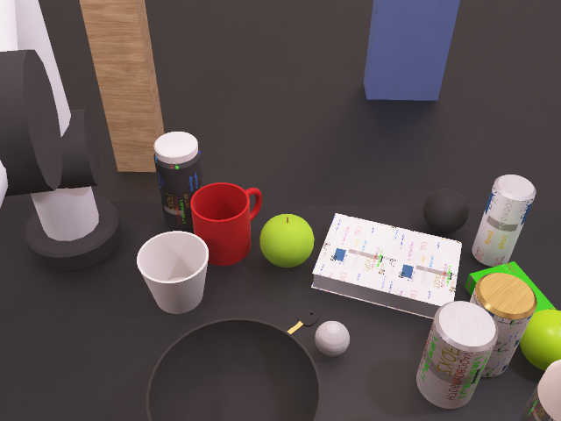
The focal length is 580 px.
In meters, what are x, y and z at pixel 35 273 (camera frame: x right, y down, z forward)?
(-0.345, 0.088, 0.812)

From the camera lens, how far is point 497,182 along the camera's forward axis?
761mm

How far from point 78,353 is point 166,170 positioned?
264 mm

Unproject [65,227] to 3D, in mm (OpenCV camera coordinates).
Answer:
(-296, 23, 793)

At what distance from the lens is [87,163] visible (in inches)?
28.34

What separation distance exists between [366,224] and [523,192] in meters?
0.22

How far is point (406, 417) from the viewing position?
0.66m

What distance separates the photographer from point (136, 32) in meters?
1.76

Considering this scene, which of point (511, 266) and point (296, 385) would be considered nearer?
point (296, 385)

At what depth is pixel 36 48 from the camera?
2.056 ft

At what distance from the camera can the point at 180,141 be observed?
2.650 feet

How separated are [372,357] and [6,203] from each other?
0.62 metres

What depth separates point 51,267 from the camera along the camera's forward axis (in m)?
0.81

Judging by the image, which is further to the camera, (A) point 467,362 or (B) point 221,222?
(B) point 221,222

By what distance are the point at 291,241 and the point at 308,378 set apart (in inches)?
7.90

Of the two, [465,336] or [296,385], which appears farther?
[296,385]

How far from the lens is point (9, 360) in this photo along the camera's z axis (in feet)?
2.32

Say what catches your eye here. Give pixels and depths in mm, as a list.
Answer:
- key (305,319): 754 mm
- jar (178,176): 804 mm
- book (387,266): 789 mm
- cup (174,265): 792 mm
